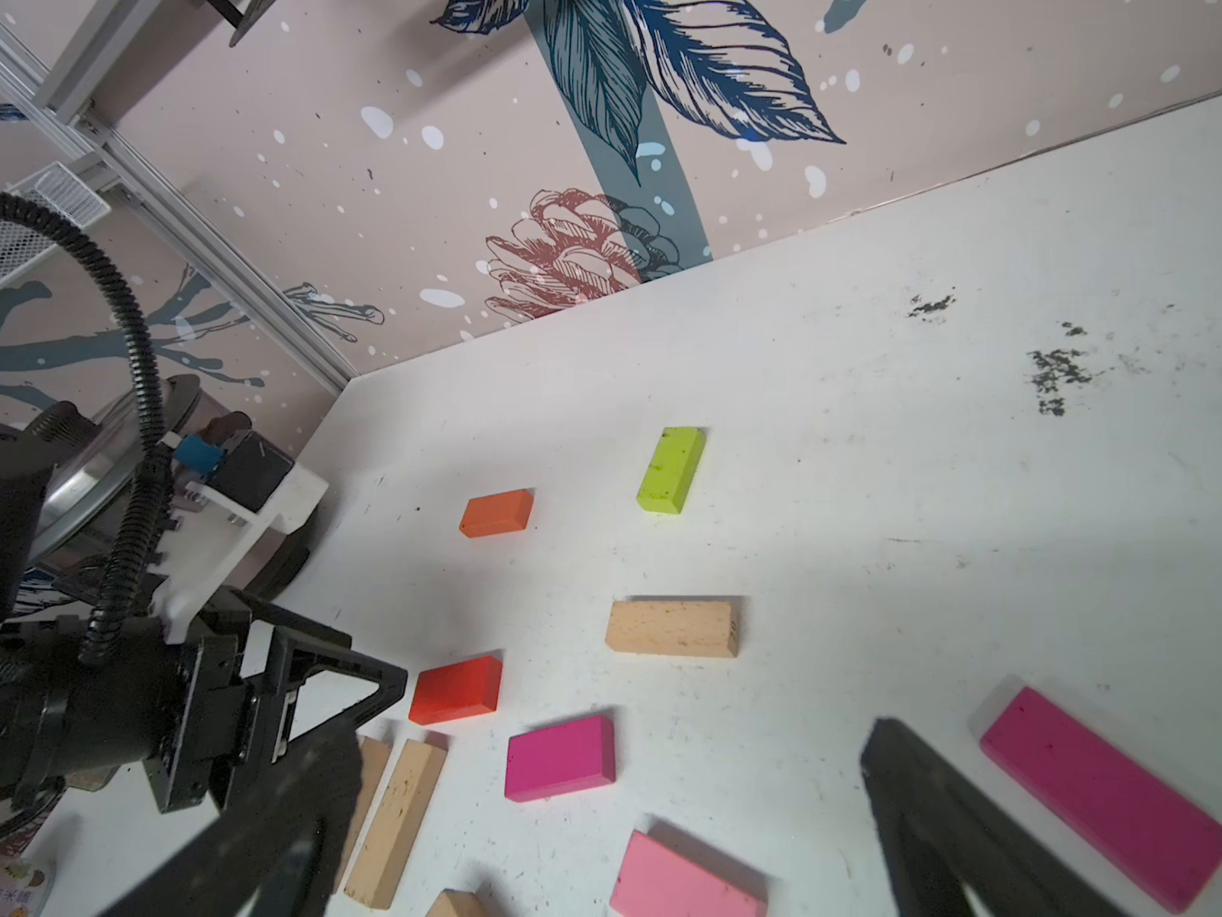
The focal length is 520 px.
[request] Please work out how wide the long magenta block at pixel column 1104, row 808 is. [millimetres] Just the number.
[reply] 30
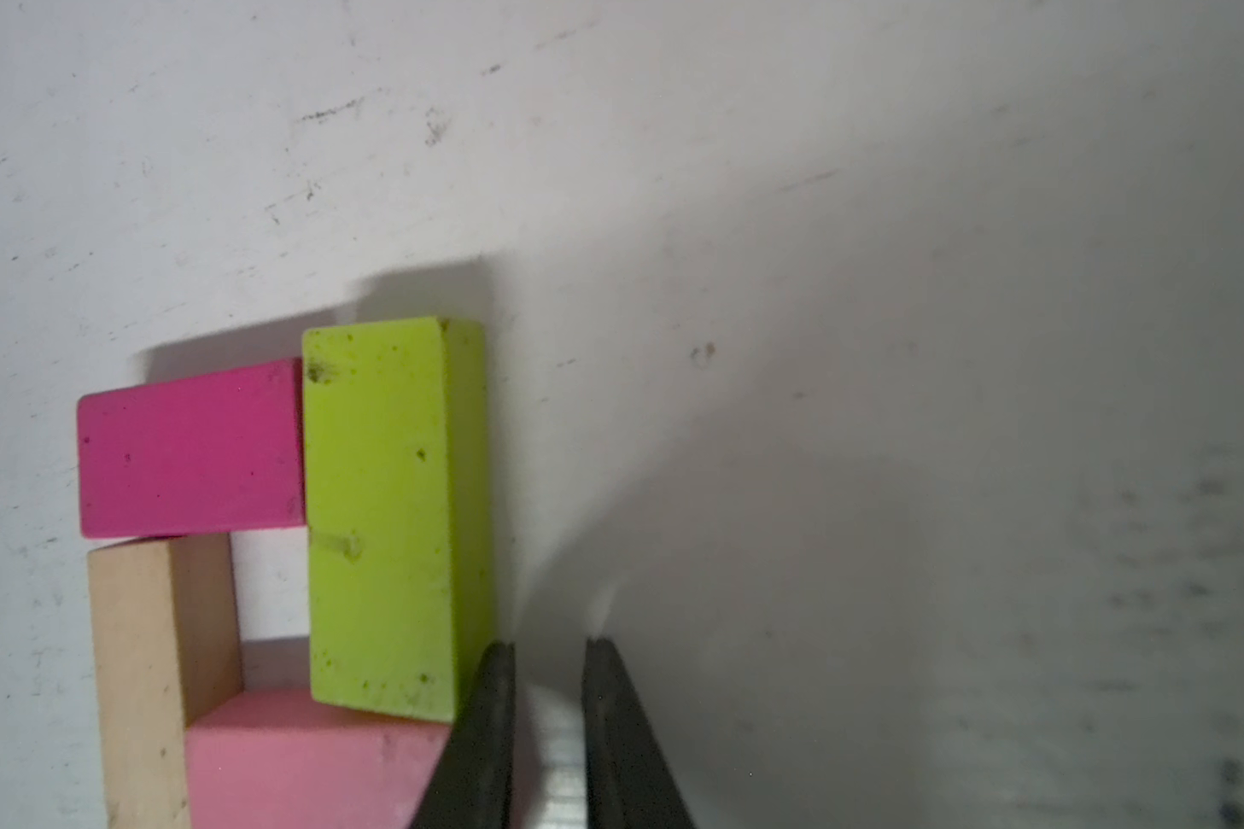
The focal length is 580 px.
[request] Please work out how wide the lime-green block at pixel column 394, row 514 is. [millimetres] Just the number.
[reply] 32
